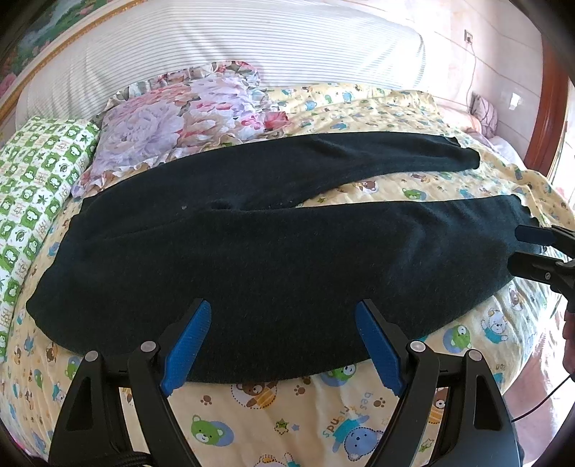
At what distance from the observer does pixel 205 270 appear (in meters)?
0.175

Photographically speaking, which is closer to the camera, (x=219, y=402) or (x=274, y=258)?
(x=219, y=402)

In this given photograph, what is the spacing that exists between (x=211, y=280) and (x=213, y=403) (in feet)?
0.314

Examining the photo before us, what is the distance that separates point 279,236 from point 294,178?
4.04 inches

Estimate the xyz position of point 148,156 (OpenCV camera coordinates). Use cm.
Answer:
(-24.9, -15.9, 33.7)

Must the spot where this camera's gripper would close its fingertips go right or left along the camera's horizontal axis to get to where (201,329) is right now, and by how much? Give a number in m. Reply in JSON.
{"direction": "left", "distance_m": 0.040}

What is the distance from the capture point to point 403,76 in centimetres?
52.1

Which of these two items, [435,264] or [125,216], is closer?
[435,264]

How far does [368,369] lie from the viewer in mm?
126

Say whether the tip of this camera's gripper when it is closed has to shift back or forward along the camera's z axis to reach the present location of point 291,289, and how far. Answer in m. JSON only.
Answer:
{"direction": "forward", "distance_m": 0.028}

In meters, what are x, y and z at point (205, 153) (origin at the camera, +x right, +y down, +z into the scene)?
(-0.116, -0.132, 0.301)

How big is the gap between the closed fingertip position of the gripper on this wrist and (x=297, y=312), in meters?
0.024

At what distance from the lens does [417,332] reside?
122 millimetres

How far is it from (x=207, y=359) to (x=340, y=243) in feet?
0.442

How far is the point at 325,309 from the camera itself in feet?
0.479

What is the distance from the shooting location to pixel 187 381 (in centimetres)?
12.4

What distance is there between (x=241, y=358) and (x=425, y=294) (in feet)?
0.456

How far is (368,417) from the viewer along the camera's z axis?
4.08 inches

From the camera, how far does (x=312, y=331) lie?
0.138 meters

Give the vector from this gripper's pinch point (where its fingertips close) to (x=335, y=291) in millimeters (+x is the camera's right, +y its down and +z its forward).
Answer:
(38, 0, 22)

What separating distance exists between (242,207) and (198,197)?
0.206ft

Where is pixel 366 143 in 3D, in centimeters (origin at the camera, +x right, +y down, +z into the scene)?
(13.0, -15.2, 30.2)

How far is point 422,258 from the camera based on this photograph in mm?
157

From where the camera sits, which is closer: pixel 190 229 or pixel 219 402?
pixel 219 402

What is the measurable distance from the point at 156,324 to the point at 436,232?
10.09 inches

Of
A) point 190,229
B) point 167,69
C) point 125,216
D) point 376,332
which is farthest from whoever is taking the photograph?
point 167,69

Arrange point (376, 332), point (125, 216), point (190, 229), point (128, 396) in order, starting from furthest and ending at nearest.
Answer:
point (125, 216) > point (190, 229) > point (128, 396) > point (376, 332)
